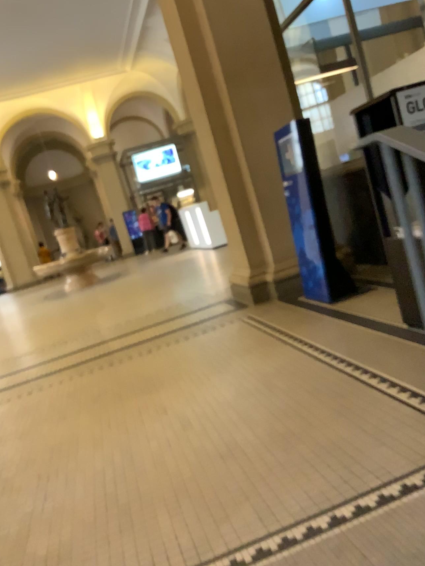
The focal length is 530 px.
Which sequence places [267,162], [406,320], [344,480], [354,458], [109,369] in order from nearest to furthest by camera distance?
[344,480] → [354,458] → [406,320] → [109,369] → [267,162]

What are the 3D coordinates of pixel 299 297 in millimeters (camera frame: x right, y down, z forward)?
(744, 126, 4547)

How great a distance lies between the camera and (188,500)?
6.20 ft

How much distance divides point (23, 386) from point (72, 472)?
2.16 meters

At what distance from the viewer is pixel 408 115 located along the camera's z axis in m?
2.61

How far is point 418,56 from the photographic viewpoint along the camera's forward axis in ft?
12.6

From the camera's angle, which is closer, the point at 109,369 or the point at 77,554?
the point at 77,554

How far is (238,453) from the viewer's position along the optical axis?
2.14 metres

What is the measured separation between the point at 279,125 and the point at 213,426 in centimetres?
284

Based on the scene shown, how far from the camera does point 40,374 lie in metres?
4.65

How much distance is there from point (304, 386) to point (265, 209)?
2373 millimetres

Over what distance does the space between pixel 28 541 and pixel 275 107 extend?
370 centimetres

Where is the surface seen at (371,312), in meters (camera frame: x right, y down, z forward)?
(1.07, 0.20, 3.59)

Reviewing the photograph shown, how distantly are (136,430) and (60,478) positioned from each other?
1.47 feet

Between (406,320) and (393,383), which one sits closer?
(393,383)

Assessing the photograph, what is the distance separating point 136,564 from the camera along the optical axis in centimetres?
161

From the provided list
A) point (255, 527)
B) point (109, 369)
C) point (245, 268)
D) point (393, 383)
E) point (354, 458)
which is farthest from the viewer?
point (245, 268)

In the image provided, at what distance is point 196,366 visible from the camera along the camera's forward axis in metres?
3.50

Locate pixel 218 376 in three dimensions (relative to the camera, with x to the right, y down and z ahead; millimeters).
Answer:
(34, 558, 3161)

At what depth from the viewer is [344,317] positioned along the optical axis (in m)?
3.63

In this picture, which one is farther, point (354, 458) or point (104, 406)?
point (104, 406)

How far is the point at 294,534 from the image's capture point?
60.8 inches

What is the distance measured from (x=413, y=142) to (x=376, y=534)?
1.18 meters
